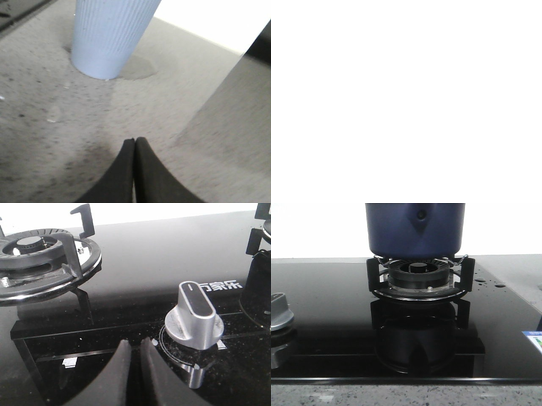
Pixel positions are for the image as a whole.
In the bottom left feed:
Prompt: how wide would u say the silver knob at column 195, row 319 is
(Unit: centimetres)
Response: approx. 3.9 cm

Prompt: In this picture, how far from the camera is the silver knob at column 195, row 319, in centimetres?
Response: approx. 13.2 cm

